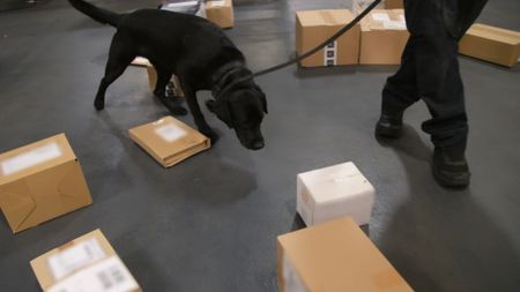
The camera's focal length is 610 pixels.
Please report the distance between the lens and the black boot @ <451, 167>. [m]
2.33 metres
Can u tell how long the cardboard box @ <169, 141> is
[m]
0.34 metres
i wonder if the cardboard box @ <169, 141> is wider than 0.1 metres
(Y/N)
Y
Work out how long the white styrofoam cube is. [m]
0.28 metres
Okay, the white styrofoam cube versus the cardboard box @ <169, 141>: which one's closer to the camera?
The white styrofoam cube
